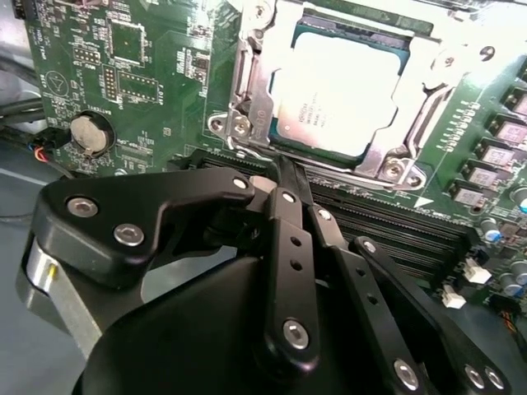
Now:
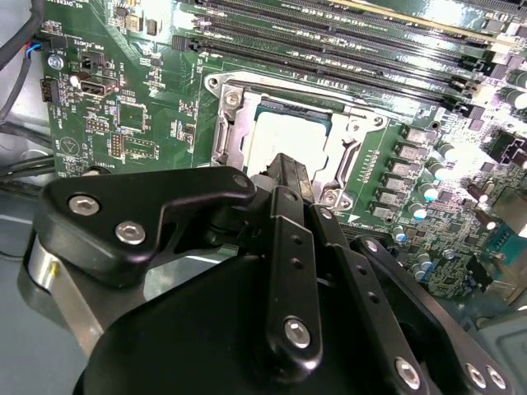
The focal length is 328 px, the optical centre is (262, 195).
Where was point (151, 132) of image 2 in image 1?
[153, 66]
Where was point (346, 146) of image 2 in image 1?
[428, 92]
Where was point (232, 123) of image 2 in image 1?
[259, 51]
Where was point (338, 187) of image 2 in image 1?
[408, 155]
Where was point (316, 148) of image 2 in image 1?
[381, 94]
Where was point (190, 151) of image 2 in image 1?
[203, 93]
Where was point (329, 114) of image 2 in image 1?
[407, 40]
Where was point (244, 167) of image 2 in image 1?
[273, 119]
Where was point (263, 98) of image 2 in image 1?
[305, 12]
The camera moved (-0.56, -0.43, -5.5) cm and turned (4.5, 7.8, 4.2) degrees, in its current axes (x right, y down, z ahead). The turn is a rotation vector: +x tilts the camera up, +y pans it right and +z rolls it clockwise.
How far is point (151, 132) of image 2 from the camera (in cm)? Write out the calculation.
Same point in image 1: (153, 66)
Lens distortion: small
Without the rotation = (153, 66) rotated by (-4.5, -7.8, -4.2) degrees = (96, 99)
Disparity in x = 96 - 151 = -55 px
Pixels from centre = 96 - 262 = -166 px
Depth = (focal length * move right - pixels from centre * move ahead) / disparity = (328 * (-0.56) - (-166) * (-5.5)) / (-55) = (-183.68 - 913) / (-55) = -1096.68 / (-55) = 19.9 cm
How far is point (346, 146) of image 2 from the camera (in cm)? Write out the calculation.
Same point in image 1: (428, 92)
Lens distortion: small
Without the rotation = (428, 92) rotated by (-4.5, -7.8, -4.2) degrees = (366, 115)
Disparity in y = 115 - 146 = -31 px
Pixels from centre = 115 - 195 = -80 px
Depth = (focal length * move down - pixels from centre * move ahead) / disparity = (328 * (-0.43) - (-80) * (-5.5)) / (-31) = (-141.04 - 440) / (-31) = -581.04 / (-31) = 18.7 cm
